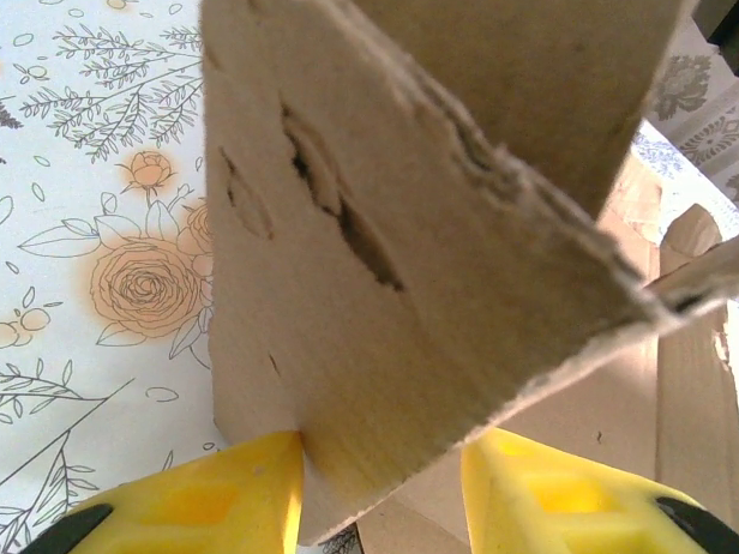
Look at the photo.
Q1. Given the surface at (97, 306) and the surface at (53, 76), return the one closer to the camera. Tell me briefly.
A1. Closer: the surface at (97, 306)

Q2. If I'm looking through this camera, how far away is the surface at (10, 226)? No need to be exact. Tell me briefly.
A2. Approximately 172 mm.

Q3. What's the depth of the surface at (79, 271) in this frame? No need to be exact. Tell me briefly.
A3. Approximately 175 mm.

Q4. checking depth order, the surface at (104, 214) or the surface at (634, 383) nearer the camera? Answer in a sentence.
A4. It looks like the surface at (104, 214) is nearer.

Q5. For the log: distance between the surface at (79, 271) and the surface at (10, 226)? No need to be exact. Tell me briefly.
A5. Estimated: 29 mm.

